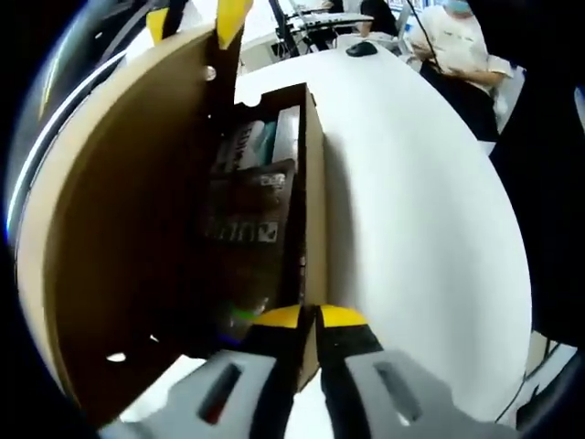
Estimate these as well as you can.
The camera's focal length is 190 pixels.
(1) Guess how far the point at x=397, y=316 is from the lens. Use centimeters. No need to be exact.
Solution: The point at x=397, y=316 sits about 15 centimeters away.
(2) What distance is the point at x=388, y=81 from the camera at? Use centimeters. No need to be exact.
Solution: The point at x=388, y=81 sits about 29 centimeters away.
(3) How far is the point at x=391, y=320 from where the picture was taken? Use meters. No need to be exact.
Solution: Depth: 0.15 meters.
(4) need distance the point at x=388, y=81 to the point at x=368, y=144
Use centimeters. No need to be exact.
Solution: Approximately 21 centimeters.
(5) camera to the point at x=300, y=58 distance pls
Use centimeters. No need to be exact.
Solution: I'd estimate 46 centimeters.
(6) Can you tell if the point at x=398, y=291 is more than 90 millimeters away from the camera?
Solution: Yes.
